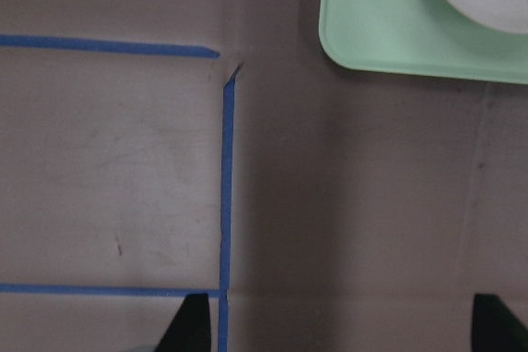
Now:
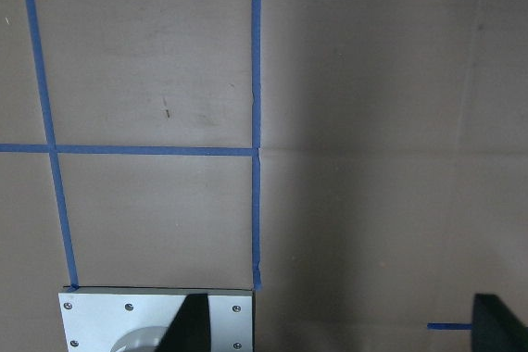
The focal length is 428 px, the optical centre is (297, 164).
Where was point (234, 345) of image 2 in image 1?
out of view
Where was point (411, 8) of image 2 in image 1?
[404, 144]
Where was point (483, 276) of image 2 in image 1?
out of view
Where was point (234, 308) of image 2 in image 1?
out of view
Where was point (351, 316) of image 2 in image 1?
out of view
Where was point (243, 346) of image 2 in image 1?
out of view
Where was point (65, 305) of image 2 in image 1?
out of view
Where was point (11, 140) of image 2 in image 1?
out of view
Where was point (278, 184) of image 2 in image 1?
[247, 331]
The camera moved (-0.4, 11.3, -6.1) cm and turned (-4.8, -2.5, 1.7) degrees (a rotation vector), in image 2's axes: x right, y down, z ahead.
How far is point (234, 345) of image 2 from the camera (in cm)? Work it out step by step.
In image 1: out of view, so can't triangulate
Depth ≈ 58.4 cm
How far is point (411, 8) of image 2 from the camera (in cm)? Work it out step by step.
In image 1: (404, 144)
Lens distortion: small
With the camera's turn undone = (404, 144) rotated by (4.8, 2.5, -1.7) degrees = (424, 104)
Shift in y = 104 − 8 = 96 px
Pixels from centre = 104 − 164 = -60 px
Depth = (focal length × move down − pixels from centre × move ahead) ÷ shift = (428 × 11.3 − (-60) × (-6.1)) ÷ 96 = (4836.4 − 366) ÷ 96 = 4470.4 ÷ 96 = 46.6 cm
